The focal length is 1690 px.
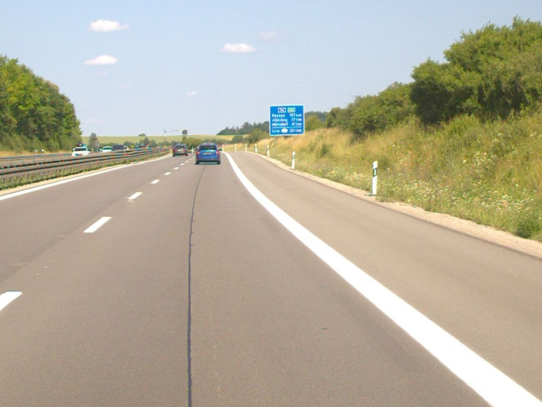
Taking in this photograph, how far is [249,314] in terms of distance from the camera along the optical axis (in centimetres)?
1516

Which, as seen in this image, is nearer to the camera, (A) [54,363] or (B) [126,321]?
(A) [54,363]

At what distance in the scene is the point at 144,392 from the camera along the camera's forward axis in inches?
407

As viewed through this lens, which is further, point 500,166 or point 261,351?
point 500,166

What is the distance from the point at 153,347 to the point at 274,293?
4.82 m

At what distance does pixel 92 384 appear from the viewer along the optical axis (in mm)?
10768

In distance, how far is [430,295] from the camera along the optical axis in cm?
1730

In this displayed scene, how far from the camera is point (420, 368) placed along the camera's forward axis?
11.7 m

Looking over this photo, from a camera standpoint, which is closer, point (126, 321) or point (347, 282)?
point (126, 321)

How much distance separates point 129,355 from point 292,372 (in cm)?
146

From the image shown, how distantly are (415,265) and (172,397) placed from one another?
11508 mm

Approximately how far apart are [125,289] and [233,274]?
8.14ft

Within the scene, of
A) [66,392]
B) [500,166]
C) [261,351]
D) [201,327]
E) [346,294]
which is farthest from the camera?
[500,166]

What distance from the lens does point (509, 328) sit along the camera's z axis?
1434 cm

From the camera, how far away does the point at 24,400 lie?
10.00m

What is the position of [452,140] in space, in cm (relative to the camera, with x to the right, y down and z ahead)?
(710, -246, 6639)

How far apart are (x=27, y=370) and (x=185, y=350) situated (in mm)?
1566

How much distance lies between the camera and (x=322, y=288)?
18.2 m

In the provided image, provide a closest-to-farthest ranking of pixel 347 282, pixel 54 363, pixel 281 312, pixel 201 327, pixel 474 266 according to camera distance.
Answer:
1. pixel 54 363
2. pixel 201 327
3. pixel 281 312
4. pixel 347 282
5. pixel 474 266

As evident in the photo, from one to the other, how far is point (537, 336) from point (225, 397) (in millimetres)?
4333

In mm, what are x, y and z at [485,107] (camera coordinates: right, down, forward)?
(8763, -3886, 69345)

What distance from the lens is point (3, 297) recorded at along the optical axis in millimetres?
16636

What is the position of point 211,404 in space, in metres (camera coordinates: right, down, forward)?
(-0.35, 1.18, 10.03)
